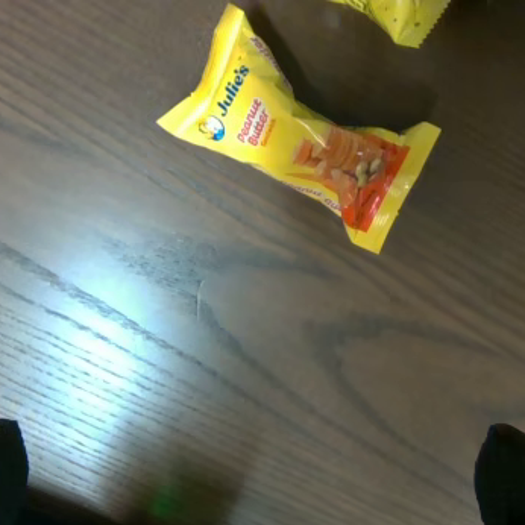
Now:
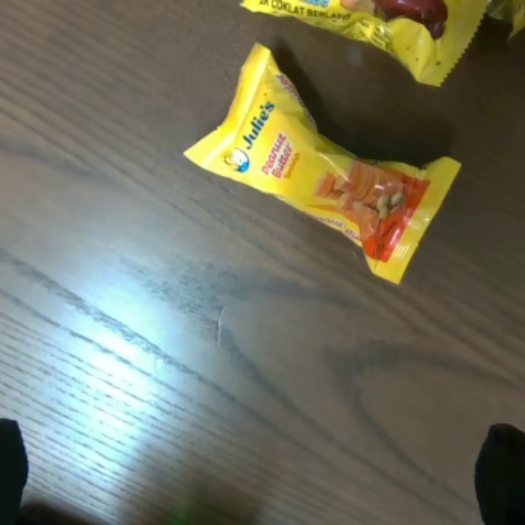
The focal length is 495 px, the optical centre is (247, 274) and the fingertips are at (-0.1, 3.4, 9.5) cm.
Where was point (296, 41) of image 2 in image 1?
[271, 3]
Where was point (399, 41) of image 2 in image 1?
[377, 2]
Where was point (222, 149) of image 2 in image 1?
[196, 116]
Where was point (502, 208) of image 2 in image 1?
[483, 175]
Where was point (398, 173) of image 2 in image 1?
[376, 139]
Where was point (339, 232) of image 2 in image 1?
[317, 201]
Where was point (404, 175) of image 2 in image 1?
[383, 141]
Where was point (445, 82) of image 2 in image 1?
[424, 44]
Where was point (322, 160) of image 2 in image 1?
[299, 126]
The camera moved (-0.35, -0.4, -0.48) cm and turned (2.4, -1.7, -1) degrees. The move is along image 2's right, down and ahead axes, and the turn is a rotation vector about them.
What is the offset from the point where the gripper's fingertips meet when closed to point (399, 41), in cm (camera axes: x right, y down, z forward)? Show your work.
Match in image 1: (377, 2)
Lens distortion: small, but the parallax is too slight for a reliable depth
Depth by eye: about 22.0 cm
Right of the camera: about 6.8 cm
Down from the camera: about -10.5 cm
Offset = (right, down, depth) - fingertips = (6.8, -10.5, 22.0) - (-0.1, 3.4, 9.5) = (6.9, -13.9, 12.5) cm
Is that point where the fingertips would close? no
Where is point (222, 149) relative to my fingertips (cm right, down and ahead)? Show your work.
Match in image 1: (196, 116)
Lens distortion: small
With the camera's turn undone = (196, 116) rotated by (-2.4, 1.7, 1) degrees = (214, 138)
Shift in y = 138 - 149 = -11 px
Pixels from centre = 138 - 274 = -136 px
Depth = (focal length * move down - pixels from centre * move ahead) / shift = (495 * (-0.4) - (-136) * (-0.48)) / (-11) = (-198 - 65.28) / (-11) = -263.28 / (-11) = 23.9 cm
Right of the camera = (x - centre x) * depth / focal length = (222 - 247) * 23.9 / 495 = -1.2 cm
Down from the camera = (y - centre y) * depth / focal length = (149 - 274) * 23.9 / 495 = -6.0 cm
Offset = (right, down, depth) - fingertips = (-1.2, -6.0, 23.9) - (-0.1, 3.4, 9.5) = (-1.1, -9.4, 14.4) cm
Is that point where the fingertips would close? no
